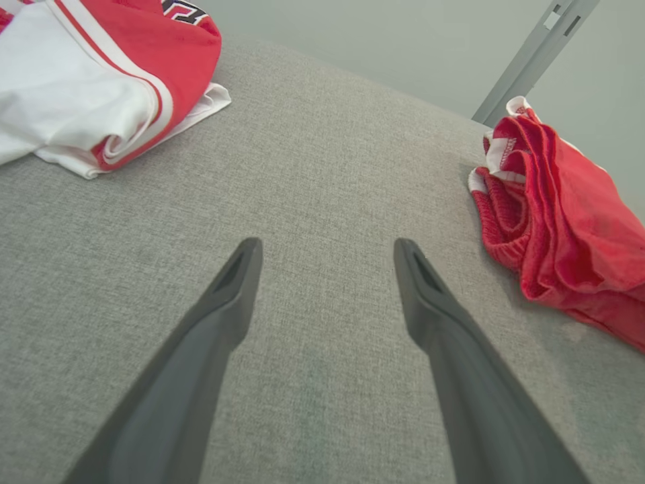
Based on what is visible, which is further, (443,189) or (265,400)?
(443,189)

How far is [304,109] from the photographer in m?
0.267

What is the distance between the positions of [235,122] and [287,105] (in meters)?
0.056

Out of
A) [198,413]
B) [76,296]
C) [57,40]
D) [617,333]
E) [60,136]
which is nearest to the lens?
[198,413]

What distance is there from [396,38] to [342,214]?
0.552 meters

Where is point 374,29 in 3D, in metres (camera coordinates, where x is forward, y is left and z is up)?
(0.589, -0.097, 0.394)

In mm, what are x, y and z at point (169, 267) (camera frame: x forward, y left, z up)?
(149, 70, -12)

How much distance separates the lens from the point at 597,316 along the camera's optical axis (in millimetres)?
204

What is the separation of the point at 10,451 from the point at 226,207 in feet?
0.417

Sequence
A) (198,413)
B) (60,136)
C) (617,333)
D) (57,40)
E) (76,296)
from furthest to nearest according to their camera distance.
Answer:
1. (617,333)
2. (57,40)
3. (60,136)
4. (76,296)
5. (198,413)

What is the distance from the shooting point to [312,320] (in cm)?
15.5

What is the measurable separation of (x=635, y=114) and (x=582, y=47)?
0.210 m

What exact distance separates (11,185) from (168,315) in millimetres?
104

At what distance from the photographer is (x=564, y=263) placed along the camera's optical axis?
0.614 feet

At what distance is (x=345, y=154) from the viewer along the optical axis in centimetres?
24.1

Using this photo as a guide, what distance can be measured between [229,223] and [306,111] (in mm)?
140

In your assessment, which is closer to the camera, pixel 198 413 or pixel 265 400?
pixel 198 413

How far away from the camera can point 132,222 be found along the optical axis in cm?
15.7

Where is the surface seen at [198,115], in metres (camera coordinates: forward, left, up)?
(0.216, 0.084, 0.085)

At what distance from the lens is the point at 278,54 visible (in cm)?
33.7

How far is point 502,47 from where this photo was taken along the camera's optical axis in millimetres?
593

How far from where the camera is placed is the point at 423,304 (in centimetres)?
7.9
